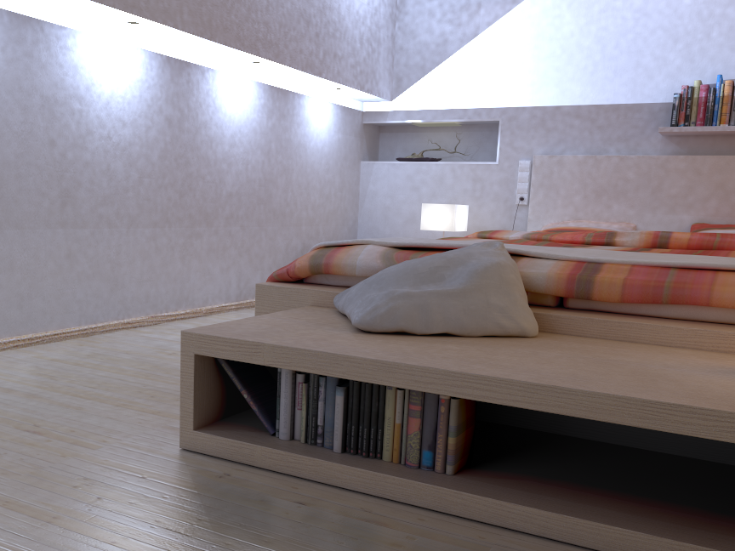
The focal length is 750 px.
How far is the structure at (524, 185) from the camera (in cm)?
499.4
